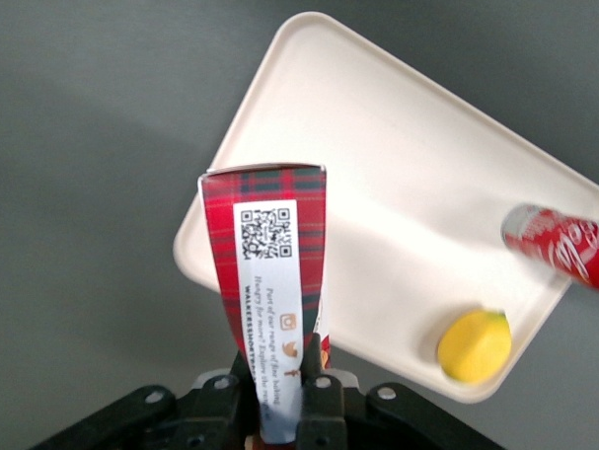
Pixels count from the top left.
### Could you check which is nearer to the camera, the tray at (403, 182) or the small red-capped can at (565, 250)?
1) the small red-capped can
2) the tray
1) the small red-capped can

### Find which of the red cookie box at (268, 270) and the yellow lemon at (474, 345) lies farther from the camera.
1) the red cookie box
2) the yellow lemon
2) the yellow lemon

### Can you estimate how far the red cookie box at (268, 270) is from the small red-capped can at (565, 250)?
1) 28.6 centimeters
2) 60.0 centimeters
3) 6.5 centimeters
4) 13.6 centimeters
1) 28.6 centimeters

